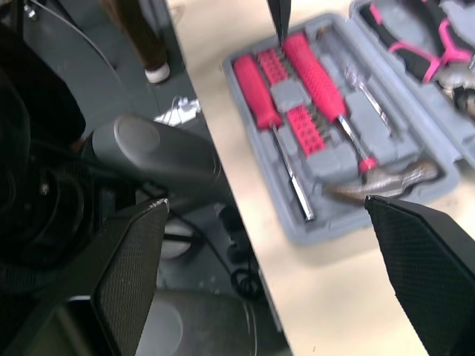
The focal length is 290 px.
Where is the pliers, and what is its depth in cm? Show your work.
Position in the image: (447, 68)
Endpoints: (408, 71), (455, 33)
Size in the image = √((455 − 408)² + (71 − 33)²) = 60 px
Actual size ≈ 4.6 cm
Depth = focal length × actual size ÷ size in the image = 290 × 4.6 ÷ 60 = 22.2 cm
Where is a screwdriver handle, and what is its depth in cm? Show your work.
Position in the image: (253, 85)
Endpoints: (245, 98), (266, 88)
Size in the image = √((266 − 245)² + (98 − 88)²) = 23 px
Actual size ≈ 2.1 cm
Depth = focal length × actual size ÷ size in the image = 290 × 2.1 ÷ 23 = 26.5 cm
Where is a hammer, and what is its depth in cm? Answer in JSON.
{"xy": [380, 182], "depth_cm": 20.4}
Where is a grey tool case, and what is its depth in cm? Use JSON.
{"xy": [434, 133], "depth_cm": 20.1}
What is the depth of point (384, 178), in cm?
20.4
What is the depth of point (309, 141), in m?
0.23
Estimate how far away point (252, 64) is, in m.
0.28
